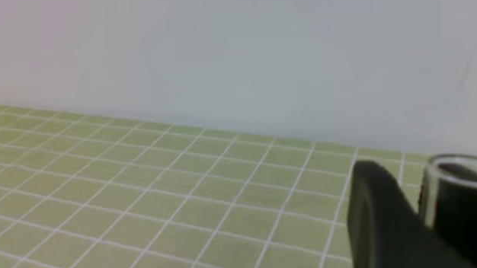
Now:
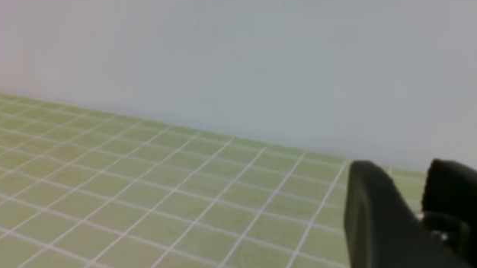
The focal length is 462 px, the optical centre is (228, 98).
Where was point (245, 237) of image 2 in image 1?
[219, 231]
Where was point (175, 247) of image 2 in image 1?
[150, 248]
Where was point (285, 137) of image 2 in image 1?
[255, 125]
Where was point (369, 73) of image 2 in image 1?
[331, 57]
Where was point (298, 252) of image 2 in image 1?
[270, 241]
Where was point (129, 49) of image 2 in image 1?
[92, 48]
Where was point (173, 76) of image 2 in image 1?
[139, 73]
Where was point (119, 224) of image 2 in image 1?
[93, 229]
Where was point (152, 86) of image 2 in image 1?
[119, 84]
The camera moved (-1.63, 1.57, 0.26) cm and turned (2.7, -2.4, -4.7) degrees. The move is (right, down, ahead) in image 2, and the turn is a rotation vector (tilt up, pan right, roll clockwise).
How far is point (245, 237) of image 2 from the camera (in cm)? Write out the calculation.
In image 1: (219, 231)
Lens distortion: small
Corrected for the turn = (219, 231) rotated by (-2.7, 2.4, 4.7) degrees = (226, 254)
Shift in x = 226 - 245 = -19 px
Pixels from centre = 226 - 228 = -2 px
Depth = (focal length · move right - pixels from centre · move ahead) / shift = (462 · (-1.63) - (-2) · 0.26) / (-19) = (-753.06 - (-0.52)) / (-19) = -752.54 / (-19) = 39.6 cm
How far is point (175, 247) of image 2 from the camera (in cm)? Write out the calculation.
In image 1: (150, 248)
Lens distortion: small
Corrected for the turn = (150, 248) rotated by (-2.7, 2.4, 4.7) degrees = (156, 265)
Shift in x = 156 - 175 = -19 px
Pixels from centre = 156 - 228 = -72 px
Depth = (focal length · move right - pixels from centre · move ahead) / shift = (462 · (-1.63) - (-72) · 0.26) / (-19) = (-753.06 - (-18.72)) / (-19) = -734.34 / (-19) = 38.6 cm
